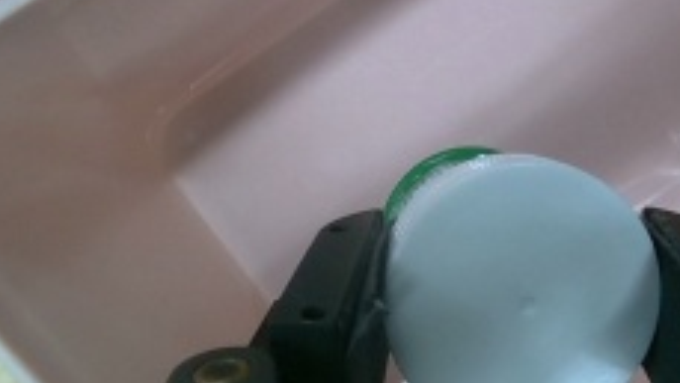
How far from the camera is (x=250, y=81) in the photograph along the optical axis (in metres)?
0.242

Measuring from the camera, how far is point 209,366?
7.2cm

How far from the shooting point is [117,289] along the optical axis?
0.171 m

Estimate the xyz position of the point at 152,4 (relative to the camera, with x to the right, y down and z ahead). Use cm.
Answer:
(-4.0, -4.1, 15.4)

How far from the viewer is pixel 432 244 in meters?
0.088

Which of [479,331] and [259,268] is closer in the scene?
[479,331]

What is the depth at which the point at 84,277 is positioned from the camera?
0.531ft

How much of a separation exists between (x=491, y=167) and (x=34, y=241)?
0.360 ft

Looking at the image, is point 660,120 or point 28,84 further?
point 660,120

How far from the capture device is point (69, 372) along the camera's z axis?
136mm

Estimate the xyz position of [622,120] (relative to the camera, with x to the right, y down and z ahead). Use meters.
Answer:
(0.109, -0.028, 0.235)

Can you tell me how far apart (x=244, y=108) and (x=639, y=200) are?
0.506ft

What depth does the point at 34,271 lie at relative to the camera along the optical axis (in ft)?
0.484

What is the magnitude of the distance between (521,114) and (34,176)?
0.159m

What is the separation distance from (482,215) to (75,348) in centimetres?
9.6

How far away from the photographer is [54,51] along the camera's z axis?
0.144 metres

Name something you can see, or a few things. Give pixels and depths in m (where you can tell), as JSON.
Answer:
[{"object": "green band", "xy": [435, 167]}, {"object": "box floor", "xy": [313, 143], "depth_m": 0.244}, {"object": "white cap", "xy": [521, 295], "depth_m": 0.086}]

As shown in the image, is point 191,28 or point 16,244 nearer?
point 16,244
